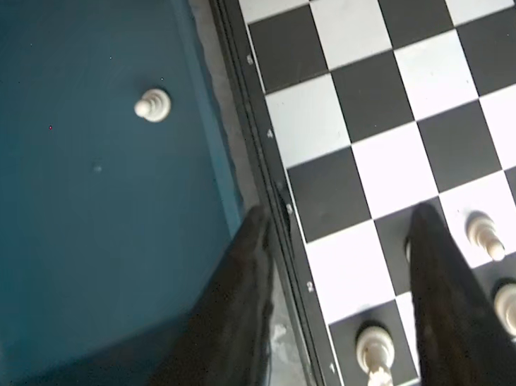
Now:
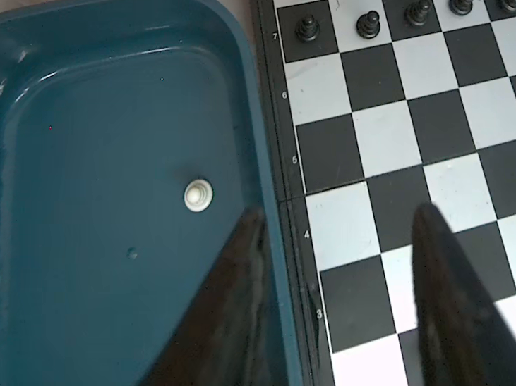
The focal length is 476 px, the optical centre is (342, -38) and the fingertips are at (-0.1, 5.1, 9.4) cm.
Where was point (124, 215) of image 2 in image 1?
[80, 132]
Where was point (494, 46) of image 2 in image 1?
out of view
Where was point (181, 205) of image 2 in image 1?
[137, 117]
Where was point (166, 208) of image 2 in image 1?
[122, 121]
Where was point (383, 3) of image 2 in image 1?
out of view
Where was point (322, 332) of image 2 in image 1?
[293, 225]
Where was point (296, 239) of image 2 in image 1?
[259, 139]
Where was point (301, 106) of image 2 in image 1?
[252, 1]
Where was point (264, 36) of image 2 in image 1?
out of view
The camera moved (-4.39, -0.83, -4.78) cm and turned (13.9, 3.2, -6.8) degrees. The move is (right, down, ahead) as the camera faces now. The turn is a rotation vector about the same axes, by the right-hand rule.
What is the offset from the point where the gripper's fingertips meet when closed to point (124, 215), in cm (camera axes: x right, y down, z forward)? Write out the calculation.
In image 1: (80, 132)
Lens distortion: small
Corrected for the turn = (80, 132) rotated by (-13.9, -3.2, 6.8) degrees = (-20, 246)
Parallax in x = -20 − 124 = -144 px
Pixels from centre = -20 − 342 = -362 px
Depth = (focal length × move right − pixels from centre × move ahead) / parallax = (476 × (-4.39) − (-362) × (-4.78)) / (-144) = (-2089.64 − 1730.36) / (-144) = -3820 / (-144) = 26.5 cm
Right of the camera ≈ -12.1 cm
Down from the camera ≈ 13.2 cm
Offset = (right, down, depth) − fingertips = (-12.1, 13.2, 26.5) − (-0.1, 5.1, 9.4) = (-12.0, 8.1, 17.1) cm
Would the fingertips close on that exact spot? no
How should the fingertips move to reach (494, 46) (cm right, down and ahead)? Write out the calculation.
In image 1: out of view, so can't triangulate
Estimated depth ≈ 31.9 cm
Right of the camera ≈ 10.2 cm
Down from the camera ≈ 5.3 cm
Offset = (right, down, depth) − fingertips = (10.2, 5.3, 31.9) − (-0.1, 5.1, 9.4) = (10.3, 0.2, 22.5) cm
Would the fingertips close on that exact spot? no
